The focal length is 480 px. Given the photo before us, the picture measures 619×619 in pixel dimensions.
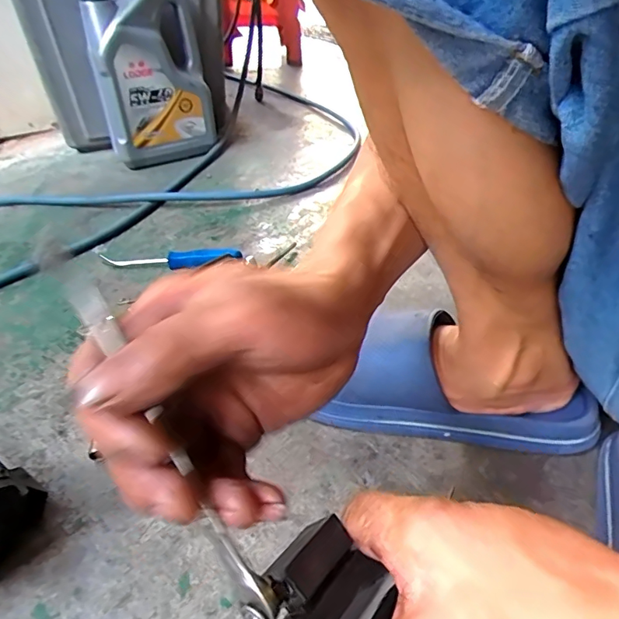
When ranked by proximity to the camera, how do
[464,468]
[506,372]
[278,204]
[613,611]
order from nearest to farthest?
1. [613,611]
2. [506,372]
3. [464,468]
4. [278,204]

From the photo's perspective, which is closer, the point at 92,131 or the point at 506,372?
the point at 506,372

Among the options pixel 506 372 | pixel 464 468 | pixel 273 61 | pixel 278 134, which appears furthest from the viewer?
pixel 273 61

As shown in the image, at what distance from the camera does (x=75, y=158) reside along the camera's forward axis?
980mm

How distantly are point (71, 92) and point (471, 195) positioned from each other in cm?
97.1

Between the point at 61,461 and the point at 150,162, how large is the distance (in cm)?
67.2

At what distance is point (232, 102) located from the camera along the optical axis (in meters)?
1.221

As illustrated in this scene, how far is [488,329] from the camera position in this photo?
0.340m

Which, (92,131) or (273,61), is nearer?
(92,131)

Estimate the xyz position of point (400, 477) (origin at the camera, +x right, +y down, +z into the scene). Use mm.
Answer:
(75, 139, 399)

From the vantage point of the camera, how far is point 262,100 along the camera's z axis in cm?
134.5

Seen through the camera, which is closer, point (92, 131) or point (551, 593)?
point (551, 593)

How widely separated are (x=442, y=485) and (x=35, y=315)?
19.43 inches

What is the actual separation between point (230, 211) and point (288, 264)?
0.644ft

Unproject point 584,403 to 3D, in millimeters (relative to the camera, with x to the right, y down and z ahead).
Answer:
(239, 82, 418)

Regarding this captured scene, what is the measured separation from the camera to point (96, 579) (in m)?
0.342

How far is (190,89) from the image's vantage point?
91.4cm

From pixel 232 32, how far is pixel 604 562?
5.636 feet

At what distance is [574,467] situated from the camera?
399mm

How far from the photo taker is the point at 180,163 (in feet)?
3.116

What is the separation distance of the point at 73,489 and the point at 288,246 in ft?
1.369

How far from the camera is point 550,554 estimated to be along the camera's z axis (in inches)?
5.66

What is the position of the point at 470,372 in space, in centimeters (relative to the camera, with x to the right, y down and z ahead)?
(12.6, 4.9, 37.7)
